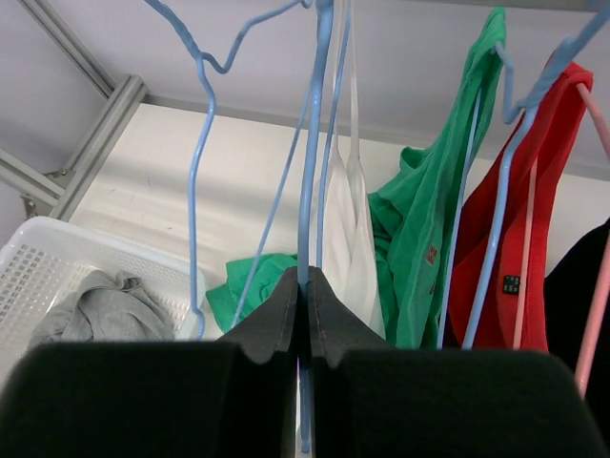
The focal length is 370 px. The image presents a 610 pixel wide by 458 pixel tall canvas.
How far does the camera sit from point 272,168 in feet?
2.251

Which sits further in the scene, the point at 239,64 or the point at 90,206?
the point at 90,206

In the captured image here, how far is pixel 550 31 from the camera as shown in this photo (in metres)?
0.443

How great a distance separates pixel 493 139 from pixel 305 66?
13.19 inches

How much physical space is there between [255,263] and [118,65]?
1.743ft

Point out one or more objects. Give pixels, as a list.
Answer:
- hanger [315, 143]

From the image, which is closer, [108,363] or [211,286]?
[108,363]

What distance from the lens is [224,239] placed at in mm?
641

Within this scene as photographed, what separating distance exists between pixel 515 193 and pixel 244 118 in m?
0.567

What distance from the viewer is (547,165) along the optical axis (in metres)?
0.281

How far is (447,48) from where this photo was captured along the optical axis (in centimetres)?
50.0

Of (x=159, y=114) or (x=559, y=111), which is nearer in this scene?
(x=559, y=111)

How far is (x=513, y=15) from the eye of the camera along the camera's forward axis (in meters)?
0.442

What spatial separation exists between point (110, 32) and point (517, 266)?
77.2cm

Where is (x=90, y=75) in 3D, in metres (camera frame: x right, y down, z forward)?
(-0.460, -0.336, 0.783)

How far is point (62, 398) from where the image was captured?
3.1 centimetres

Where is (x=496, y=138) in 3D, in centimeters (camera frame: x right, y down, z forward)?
(31.6, -15.8, 61.4)

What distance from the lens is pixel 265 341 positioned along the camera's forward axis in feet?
0.258
